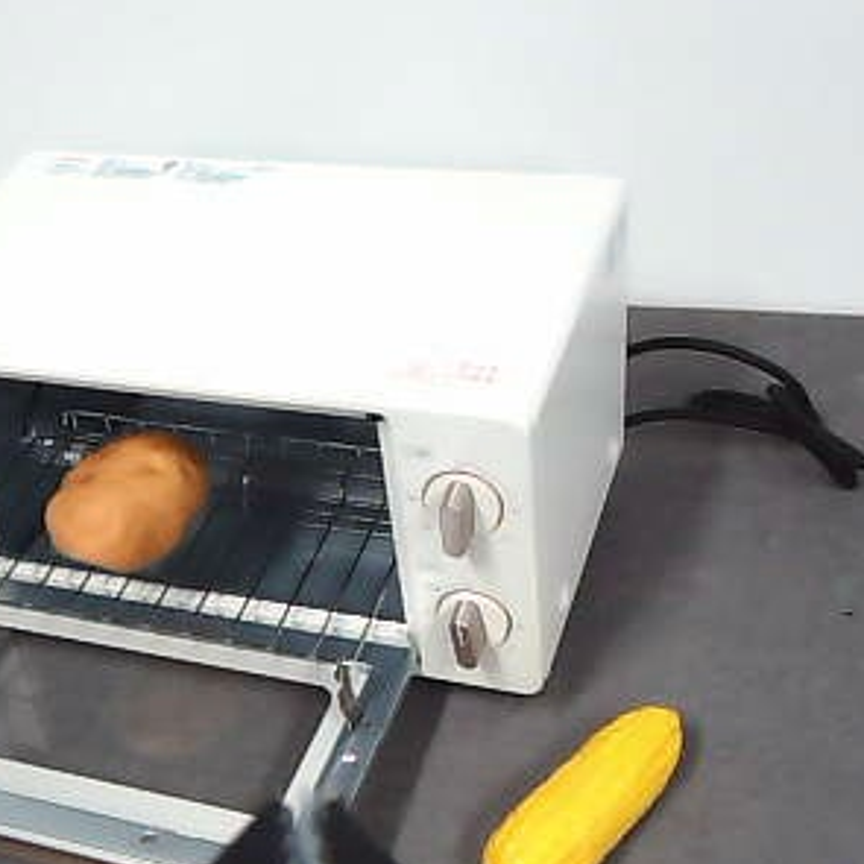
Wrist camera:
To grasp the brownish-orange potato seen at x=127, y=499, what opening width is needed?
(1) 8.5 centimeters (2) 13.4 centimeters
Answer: (1)
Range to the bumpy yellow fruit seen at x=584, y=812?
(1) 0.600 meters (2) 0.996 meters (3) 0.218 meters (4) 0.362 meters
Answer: (1)
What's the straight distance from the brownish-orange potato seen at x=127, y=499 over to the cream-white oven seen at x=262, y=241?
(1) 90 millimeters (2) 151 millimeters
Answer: (2)
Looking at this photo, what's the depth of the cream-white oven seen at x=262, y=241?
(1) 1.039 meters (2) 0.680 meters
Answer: (2)
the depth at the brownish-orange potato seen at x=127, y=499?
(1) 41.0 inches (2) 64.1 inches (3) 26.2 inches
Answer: (3)
